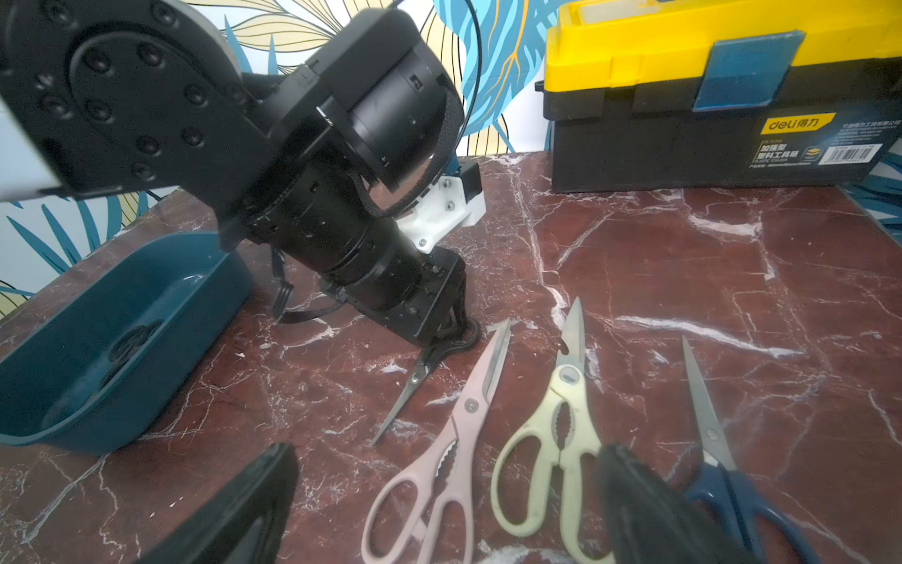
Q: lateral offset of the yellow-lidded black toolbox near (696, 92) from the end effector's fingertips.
My estimate is 252 millimeters to the right.
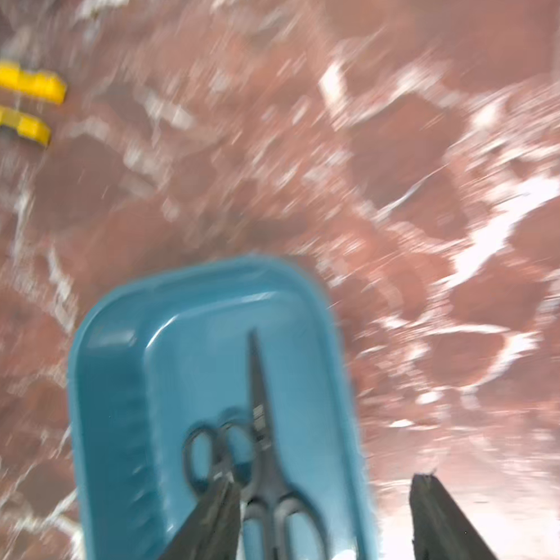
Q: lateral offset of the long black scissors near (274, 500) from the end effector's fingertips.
My estimate is 35 millimeters to the left.
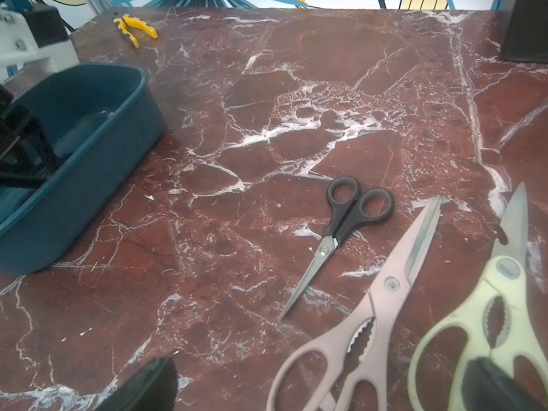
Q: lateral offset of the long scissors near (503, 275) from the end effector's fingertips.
My estimate is 132 millimeters to the right.
